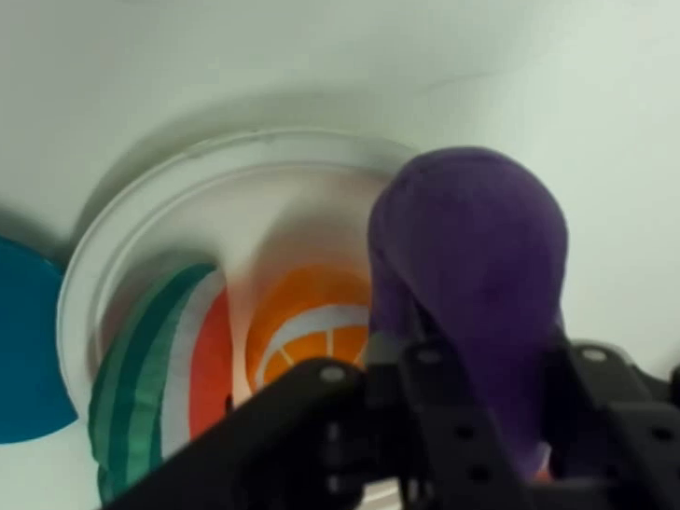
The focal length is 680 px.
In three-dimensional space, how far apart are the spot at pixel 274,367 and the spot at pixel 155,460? 4.4 centimetres
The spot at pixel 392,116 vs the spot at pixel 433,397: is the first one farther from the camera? yes
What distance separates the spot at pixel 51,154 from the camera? 23.3 centimetres
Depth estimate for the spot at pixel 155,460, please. 19.7 centimetres
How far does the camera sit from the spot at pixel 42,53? 21.8 centimetres
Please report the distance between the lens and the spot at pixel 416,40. 22.1 centimetres
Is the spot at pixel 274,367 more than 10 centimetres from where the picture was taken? yes
